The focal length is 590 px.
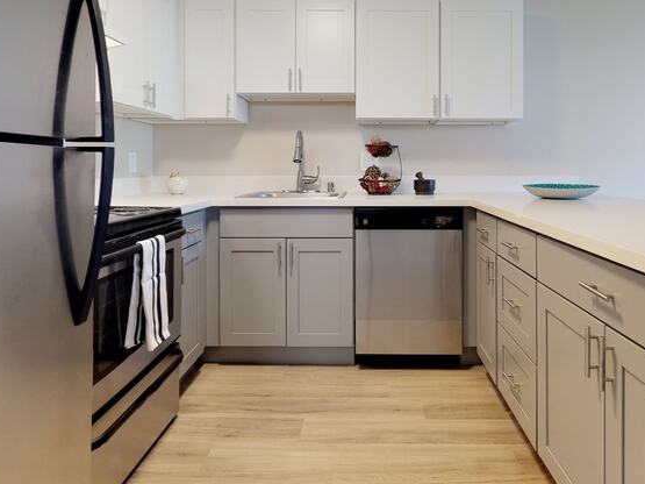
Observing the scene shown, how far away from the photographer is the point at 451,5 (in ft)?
10.5

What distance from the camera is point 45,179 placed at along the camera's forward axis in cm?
109

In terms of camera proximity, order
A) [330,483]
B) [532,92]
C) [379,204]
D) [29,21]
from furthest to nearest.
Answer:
1. [532,92]
2. [379,204]
3. [330,483]
4. [29,21]

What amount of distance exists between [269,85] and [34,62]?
231 centimetres

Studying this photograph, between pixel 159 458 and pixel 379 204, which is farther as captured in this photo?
pixel 379 204

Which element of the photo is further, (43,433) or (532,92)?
(532,92)

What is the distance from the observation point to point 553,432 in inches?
67.3

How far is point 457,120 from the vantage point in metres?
3.36

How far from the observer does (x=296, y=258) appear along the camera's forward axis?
119 inches

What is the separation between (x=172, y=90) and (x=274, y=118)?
66 centimetres

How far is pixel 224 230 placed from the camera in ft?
9.90

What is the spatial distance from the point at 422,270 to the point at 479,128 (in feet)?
3.67

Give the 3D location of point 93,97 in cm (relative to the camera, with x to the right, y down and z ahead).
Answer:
(-50, -32, 128)

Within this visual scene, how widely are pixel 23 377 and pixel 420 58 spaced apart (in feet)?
8.93

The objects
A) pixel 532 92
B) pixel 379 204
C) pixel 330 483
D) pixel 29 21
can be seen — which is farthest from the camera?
pixel 532 92

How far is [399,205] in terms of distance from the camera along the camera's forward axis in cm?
296

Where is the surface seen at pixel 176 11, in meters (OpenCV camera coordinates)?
(-0.81, -1.27, 3.24)

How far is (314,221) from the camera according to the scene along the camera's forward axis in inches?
118

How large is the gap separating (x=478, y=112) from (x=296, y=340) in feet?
5.18

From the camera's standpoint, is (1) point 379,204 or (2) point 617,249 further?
(1) point 379,204

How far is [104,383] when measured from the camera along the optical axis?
1.63m

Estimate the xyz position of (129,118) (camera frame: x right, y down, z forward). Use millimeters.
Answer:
(-1073, -688, 3267)

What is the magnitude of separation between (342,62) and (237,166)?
91 cm
